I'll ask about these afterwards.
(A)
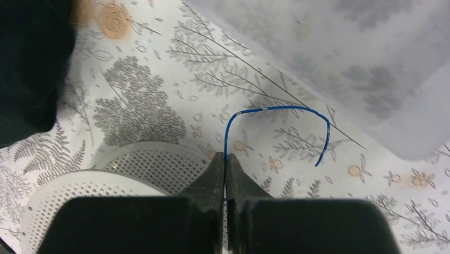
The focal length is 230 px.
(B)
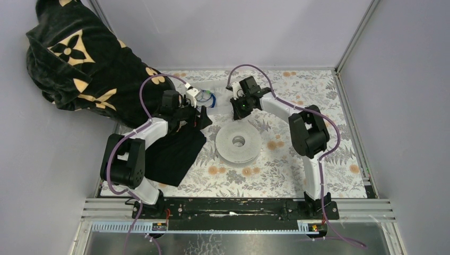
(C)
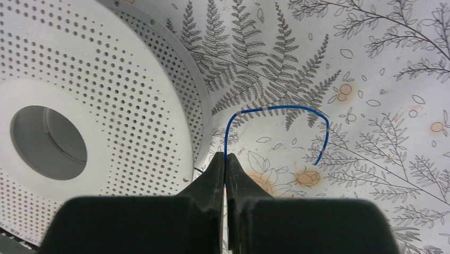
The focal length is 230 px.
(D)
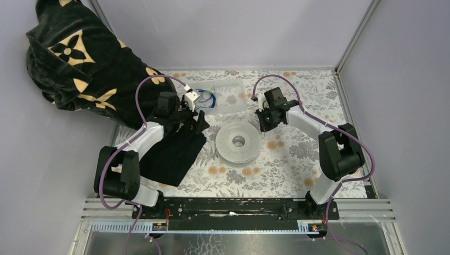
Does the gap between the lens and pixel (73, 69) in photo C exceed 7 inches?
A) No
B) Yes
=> A)
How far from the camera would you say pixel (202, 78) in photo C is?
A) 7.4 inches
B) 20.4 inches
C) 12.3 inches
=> A)
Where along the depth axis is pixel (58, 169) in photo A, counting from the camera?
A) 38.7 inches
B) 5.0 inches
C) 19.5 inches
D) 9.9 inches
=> D)
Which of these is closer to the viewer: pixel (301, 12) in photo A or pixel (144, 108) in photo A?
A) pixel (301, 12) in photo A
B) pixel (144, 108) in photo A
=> A)
